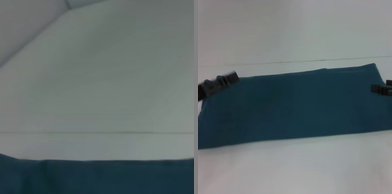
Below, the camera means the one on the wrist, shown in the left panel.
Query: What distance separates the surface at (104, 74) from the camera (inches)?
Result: 28.8 in.
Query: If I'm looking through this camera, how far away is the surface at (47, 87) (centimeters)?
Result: 80.7 cm.
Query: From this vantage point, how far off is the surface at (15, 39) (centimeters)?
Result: 112.7 cm.
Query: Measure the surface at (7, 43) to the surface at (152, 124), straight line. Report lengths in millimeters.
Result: 694 mm.
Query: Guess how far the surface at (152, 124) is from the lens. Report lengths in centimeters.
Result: 52.4 cm.
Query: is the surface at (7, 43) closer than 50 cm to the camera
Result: No.
